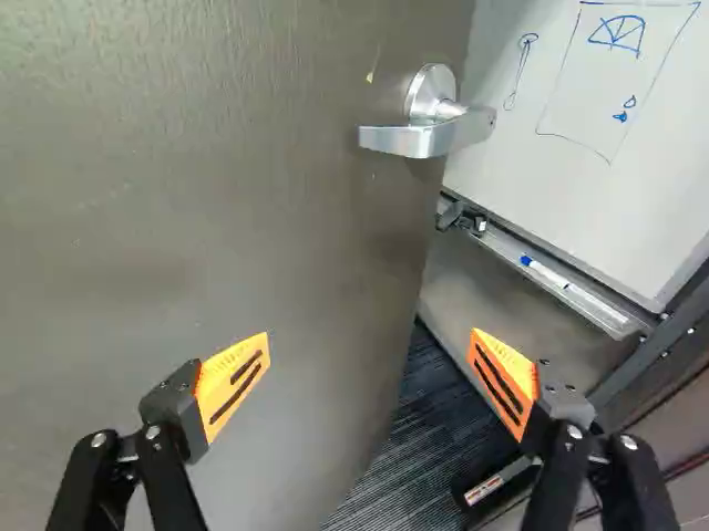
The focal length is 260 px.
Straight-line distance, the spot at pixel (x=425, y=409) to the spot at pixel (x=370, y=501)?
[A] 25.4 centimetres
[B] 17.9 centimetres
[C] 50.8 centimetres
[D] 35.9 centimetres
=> D
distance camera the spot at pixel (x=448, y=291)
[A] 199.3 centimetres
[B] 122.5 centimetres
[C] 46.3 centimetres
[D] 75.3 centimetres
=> B
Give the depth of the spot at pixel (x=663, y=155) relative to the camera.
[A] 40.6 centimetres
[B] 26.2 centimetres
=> A
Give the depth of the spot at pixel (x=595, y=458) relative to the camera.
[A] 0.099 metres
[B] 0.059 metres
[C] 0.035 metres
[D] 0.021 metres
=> A
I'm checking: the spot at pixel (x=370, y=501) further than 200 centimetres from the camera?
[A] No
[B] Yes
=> A
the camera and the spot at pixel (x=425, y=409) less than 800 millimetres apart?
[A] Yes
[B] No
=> B
